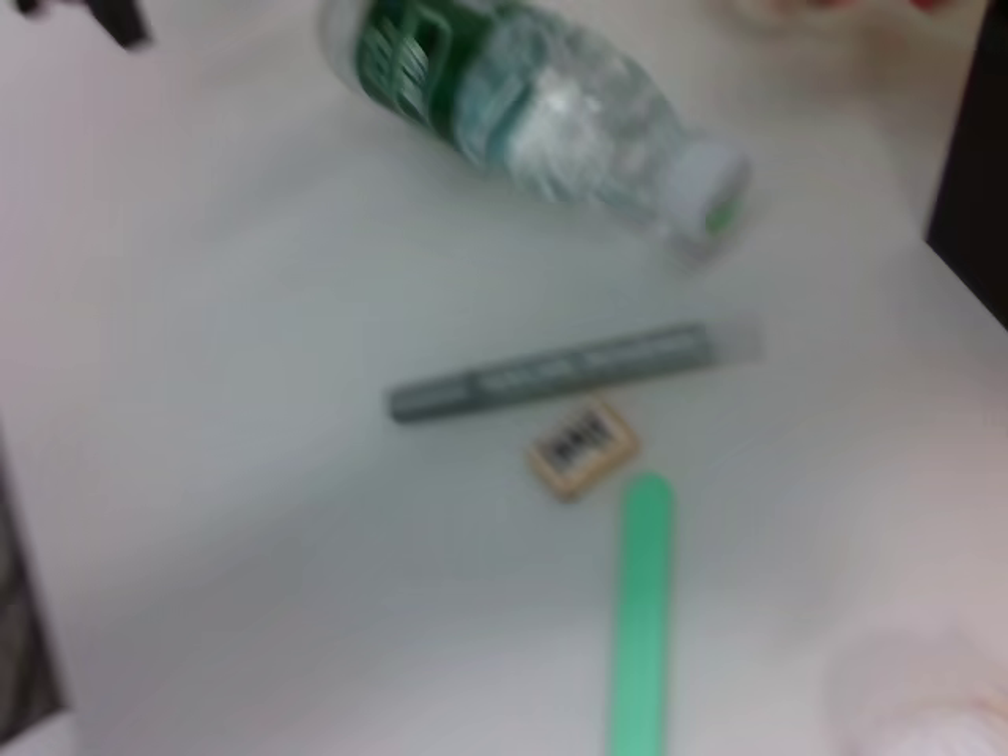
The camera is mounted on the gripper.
In real life, the beige eraser is about 3.3 centimeters long.
The true width of the beige eraser is 2.2 centimeters.
The camera sees the beige eraser at a depth of 31.0 centimeters.
